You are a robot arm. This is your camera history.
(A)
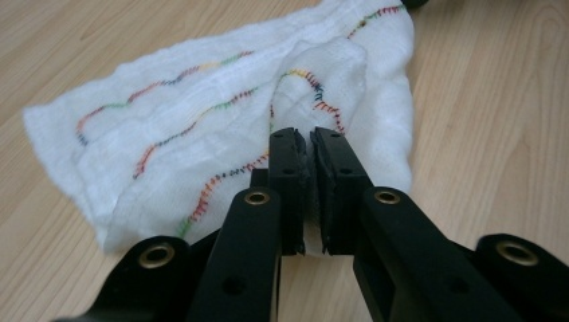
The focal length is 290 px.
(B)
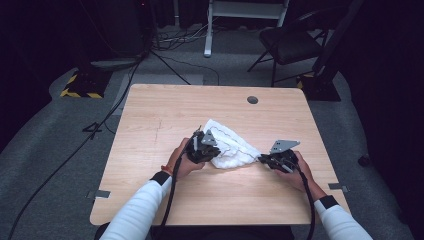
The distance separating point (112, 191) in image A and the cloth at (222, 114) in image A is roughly 7 centimeters.
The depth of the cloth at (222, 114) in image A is 17 centimeters.
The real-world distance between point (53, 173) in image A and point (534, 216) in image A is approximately 26 centimeters.
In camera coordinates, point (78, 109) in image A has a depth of 18 centimeters.
